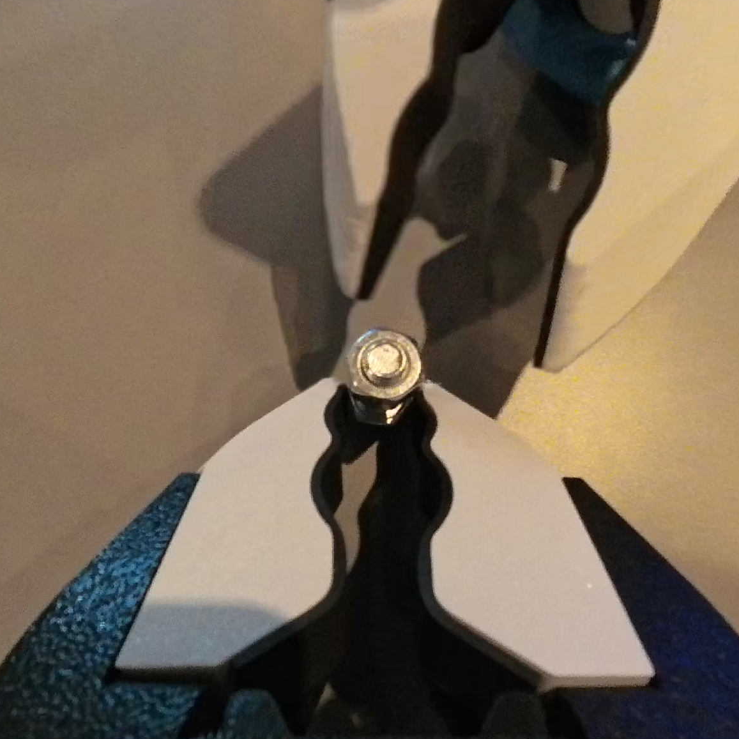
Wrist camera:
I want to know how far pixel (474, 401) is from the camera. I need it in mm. 149 mm
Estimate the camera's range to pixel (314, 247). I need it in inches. 6.6 in
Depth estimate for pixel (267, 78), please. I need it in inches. 7.4 in
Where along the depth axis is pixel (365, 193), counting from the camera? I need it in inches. 4.1 in
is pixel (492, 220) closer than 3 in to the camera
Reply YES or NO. NO
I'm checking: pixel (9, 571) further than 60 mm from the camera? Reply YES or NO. YES
